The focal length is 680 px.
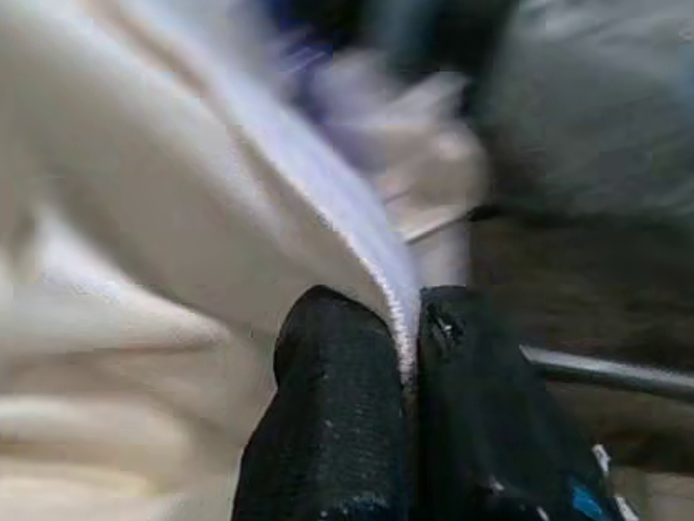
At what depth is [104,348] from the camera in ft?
0.372

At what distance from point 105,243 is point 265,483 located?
6.5 centimetres

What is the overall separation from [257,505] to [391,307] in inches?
1.11

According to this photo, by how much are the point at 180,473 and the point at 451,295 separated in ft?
0.213

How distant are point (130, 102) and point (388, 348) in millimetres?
53

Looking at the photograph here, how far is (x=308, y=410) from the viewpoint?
6.8 cm

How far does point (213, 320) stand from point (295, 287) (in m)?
0.021

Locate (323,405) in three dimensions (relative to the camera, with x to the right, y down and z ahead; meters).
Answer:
(-0.002, 0.014, 0.067)

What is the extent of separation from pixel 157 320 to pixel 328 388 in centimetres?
4.7

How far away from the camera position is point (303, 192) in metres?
0.085

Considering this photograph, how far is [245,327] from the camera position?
0.100 meters

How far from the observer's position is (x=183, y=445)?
0.116 metres

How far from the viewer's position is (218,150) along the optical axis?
9.2 cm

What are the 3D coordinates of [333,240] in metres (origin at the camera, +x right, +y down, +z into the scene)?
(-0.002, -0.002, 0.083)

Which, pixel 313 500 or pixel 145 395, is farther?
pixel 145 395

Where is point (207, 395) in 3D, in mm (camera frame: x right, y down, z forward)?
(-23, 22, 110)

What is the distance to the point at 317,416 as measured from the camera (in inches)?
2.61

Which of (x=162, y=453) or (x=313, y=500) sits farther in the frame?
(x=162, y=453)

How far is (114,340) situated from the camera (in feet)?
0.362

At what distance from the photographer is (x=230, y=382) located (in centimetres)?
10.6
